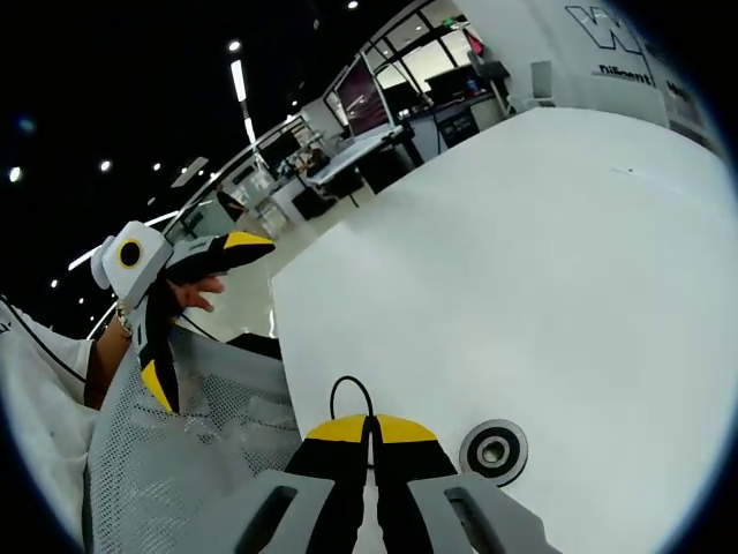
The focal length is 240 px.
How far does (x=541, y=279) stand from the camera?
17.9cm

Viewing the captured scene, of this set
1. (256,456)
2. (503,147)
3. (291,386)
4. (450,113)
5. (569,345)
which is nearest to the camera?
(569,345)

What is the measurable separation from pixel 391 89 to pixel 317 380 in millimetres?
2721

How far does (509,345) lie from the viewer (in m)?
0.160

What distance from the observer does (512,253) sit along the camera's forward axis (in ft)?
0.712

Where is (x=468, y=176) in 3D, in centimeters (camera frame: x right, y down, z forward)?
(17.8, -21.8, 38.6)

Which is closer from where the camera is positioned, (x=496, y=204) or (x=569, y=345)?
(x=569, y=345)

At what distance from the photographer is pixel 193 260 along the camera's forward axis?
18.3cm

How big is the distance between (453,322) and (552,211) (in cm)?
19.1

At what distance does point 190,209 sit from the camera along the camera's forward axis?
13.327ft

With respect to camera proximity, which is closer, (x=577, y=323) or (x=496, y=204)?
(x=577, y=323)

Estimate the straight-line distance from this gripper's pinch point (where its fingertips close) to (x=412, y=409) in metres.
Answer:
0.056

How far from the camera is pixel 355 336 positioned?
0.255 m

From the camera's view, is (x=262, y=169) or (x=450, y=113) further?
(x=262, y=169)

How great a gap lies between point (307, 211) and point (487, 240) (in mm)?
3593

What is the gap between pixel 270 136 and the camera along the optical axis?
415.6 centimetres

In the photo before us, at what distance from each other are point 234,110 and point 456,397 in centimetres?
443.3

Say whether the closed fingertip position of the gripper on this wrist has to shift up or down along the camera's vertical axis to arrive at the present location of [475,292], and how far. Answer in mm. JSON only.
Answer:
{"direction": "up", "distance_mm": 64}

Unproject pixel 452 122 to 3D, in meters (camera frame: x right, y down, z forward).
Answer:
(0.655, -1.396, 1.547)

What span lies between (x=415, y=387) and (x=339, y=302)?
6.49 inches

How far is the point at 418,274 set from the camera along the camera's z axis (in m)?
0.272

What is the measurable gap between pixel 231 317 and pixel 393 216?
270.4cm

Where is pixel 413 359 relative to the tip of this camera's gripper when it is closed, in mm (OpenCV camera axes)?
(31, -7, 74)

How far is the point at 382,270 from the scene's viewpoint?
12.32 inches

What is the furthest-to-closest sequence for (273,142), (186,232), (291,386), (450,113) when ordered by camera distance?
(186,232)
(273,142)
(450,113)
(291,386)

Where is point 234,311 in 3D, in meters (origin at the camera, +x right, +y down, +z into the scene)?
(-1.640, 0.197, 2.583)

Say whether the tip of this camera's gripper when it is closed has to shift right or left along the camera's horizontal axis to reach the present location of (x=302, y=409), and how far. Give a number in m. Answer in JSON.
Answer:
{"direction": "left", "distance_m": 0.074}
